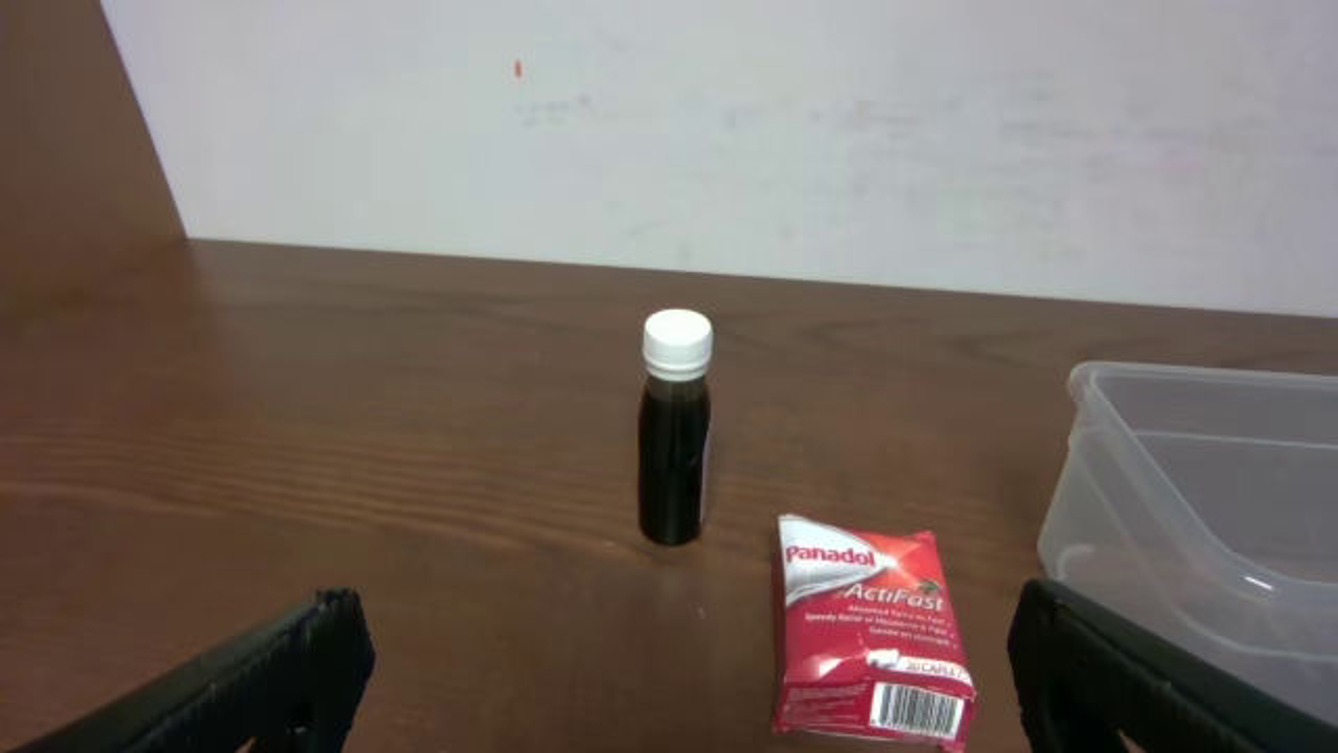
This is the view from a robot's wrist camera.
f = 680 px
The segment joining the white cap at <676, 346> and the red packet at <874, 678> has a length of six inches.
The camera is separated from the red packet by nine inches.
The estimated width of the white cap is one inch.
